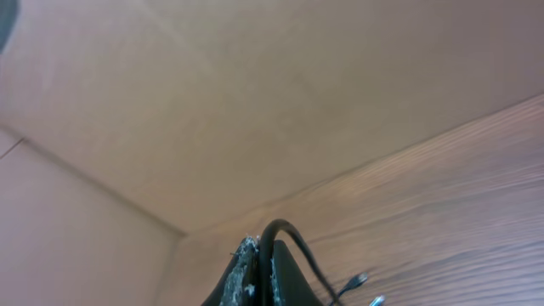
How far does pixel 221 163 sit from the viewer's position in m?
0.781

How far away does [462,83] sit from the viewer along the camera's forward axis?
1.666 ft

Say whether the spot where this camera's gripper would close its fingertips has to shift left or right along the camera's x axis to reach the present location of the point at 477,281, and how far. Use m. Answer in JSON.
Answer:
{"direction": "right", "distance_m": 0.306}

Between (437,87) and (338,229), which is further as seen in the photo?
(338,229)

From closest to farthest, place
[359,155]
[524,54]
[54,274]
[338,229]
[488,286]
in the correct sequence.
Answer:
[488,286]
[524,54]
[338,229]
[359,155]
[54,274]

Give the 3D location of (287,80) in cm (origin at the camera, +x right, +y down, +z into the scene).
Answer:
(3.7, -14.4, 56.0)

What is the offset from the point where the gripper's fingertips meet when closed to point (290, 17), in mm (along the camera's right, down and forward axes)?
(36, -266, 379)

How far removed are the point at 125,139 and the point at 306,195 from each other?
0.535m

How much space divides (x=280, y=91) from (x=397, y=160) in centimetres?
31.3

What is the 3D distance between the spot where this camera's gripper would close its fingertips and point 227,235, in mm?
894

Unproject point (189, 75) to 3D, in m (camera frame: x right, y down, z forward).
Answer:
(-0.170, -0.163, 0.588)

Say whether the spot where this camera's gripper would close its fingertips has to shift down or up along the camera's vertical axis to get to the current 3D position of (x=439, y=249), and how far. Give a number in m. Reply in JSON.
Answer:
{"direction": "down", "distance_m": 0.130}

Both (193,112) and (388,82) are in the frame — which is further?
(193,112)

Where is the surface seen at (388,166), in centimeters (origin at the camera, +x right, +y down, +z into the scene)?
(27.7, 3.4, 63.8)

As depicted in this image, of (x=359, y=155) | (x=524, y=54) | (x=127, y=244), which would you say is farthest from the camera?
(x=127, y=244)

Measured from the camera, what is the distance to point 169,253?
112.7 cm

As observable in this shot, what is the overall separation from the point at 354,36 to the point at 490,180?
0.341m

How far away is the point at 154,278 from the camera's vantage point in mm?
1046

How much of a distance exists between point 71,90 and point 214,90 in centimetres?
37.6

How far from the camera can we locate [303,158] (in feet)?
2.346

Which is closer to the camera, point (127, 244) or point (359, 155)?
point (359, 155)

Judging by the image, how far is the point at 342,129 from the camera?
627mm

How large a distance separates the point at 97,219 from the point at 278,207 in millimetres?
662

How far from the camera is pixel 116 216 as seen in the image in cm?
102.8

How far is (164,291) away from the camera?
101.7 cm

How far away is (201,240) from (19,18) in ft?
2.683

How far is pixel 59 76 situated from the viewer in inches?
25.57
